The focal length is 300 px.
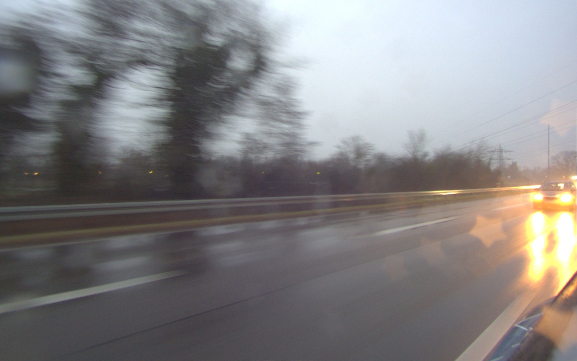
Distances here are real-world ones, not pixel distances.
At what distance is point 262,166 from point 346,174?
10697 millimetres

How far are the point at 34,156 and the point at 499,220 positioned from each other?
40.9 m

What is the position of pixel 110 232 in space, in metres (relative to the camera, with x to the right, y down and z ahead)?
(-4.81, 1.47, 8.23)

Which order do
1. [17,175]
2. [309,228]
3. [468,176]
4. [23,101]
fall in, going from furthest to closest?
[468,176], [17,175], [23,101], [309,228]

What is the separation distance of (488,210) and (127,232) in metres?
15.1

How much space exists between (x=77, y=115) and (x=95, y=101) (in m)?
2.92

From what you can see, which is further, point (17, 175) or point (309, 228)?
point (17, 175)

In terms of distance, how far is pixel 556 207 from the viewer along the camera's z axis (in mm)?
15264

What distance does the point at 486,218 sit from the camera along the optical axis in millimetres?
11457

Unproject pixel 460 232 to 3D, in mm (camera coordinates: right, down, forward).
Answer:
(4918, 1489, 8336)

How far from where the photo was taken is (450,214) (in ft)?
41.5

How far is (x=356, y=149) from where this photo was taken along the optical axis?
4525 centimetres

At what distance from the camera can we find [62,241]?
7.18 meters

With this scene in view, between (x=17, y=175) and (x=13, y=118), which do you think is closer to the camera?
(x=13, y=118)

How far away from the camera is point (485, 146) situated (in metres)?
51.1

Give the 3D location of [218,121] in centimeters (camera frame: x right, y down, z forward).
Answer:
(-493, -403, 2240)

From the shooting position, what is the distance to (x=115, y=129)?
20.7 metres

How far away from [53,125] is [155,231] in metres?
13.7

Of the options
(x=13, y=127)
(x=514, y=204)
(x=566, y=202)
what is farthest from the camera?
(x=13, y=127)

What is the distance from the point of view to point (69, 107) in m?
21.0

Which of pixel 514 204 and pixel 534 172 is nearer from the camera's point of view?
pixel 534 172

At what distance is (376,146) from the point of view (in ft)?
145

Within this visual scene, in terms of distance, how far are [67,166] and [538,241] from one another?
21577mm
